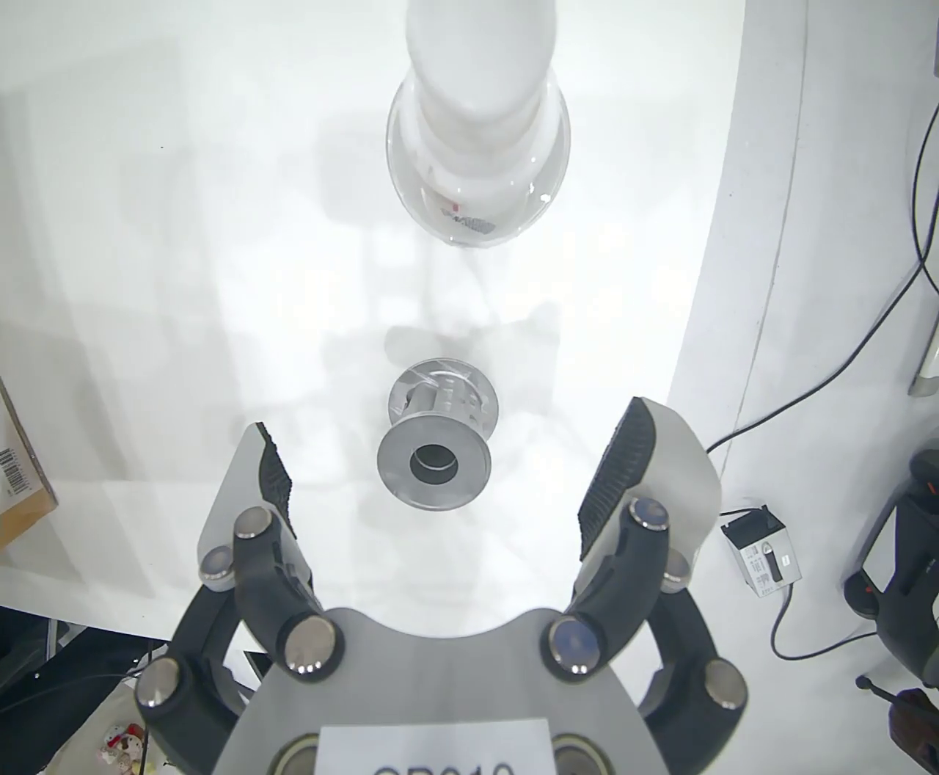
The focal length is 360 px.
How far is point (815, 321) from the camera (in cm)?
69.8
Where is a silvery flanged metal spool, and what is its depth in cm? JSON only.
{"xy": [435, 464], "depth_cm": 14.7}
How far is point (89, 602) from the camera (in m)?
0.293
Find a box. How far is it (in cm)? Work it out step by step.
Pixel: (761, 544)
Edges: (738, 562), (789, 538)
Apparent size = √((789 - 738)² + (562 - 538)²) = 56 px
Real size ≈ 14.1 cm
Distance = focal length · real size / apparent size = 360 · 14.1 / 56 = 90.6 cm
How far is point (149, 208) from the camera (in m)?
0.169
